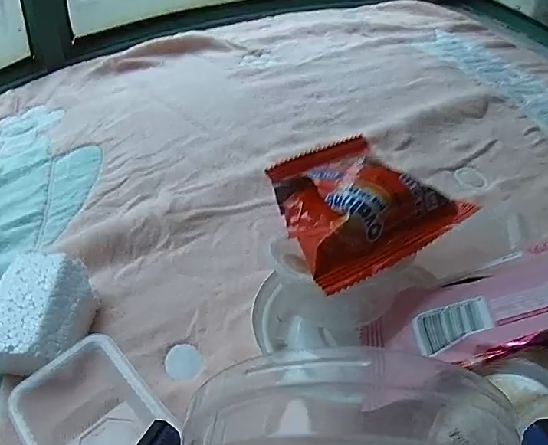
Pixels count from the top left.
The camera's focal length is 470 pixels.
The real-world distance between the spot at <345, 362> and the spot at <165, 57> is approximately 18.9 in.
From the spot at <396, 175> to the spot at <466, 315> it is 2.7 in.
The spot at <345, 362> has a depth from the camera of 4.1 in.
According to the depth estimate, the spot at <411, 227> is 7.6 in from the camera.
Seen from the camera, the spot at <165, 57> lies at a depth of 19.9 in.
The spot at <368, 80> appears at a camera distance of 17.3 in.
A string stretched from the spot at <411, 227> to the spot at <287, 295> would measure 2.9 in.
